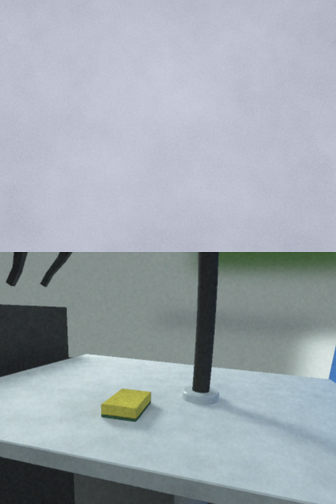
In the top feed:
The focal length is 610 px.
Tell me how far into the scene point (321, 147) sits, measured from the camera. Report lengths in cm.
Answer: 37 centimeters.
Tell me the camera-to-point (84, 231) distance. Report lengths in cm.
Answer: 34 centimeters.
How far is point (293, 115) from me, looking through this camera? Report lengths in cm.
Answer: 37 centimeters.
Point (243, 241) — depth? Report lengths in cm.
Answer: 36 centimeters.
